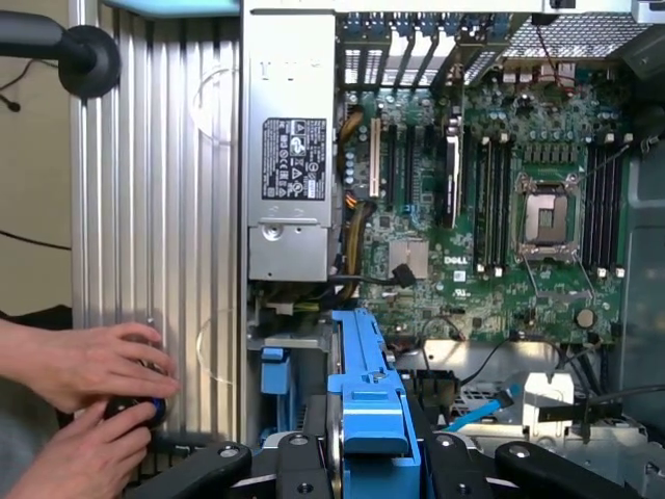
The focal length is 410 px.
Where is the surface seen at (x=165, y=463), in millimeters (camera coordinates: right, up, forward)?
(-199, -250, 484)

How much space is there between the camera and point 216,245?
1.654 ft

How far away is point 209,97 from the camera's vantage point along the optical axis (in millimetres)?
492

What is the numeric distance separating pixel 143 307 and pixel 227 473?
18.62 inches

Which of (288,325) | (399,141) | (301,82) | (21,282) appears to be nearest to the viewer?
(301,82)

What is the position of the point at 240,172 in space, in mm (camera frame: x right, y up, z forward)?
(-72, 65, 322)

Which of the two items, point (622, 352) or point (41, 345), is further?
point (622, 352)

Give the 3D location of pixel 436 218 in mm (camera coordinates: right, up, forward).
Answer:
(111, 37, 430)

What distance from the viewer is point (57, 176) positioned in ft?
4.457

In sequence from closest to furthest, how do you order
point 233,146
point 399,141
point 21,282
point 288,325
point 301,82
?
point 301,82 → point 288,325 → point 399,141 → point 233,146 → point 21,282

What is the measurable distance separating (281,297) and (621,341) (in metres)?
0.393

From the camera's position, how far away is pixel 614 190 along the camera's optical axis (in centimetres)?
45.8

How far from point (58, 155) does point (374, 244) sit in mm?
1348

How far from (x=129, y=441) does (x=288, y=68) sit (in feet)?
1.363

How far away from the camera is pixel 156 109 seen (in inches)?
19.48

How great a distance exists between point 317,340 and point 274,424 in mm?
116

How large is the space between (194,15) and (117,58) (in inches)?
4.64

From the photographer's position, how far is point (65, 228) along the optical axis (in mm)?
1356

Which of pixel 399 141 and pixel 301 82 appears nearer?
pixel 301 82

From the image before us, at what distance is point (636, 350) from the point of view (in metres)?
0.445

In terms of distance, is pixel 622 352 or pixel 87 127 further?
pixel 87 127

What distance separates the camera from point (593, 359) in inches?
19.31

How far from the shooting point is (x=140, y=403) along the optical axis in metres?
0.465
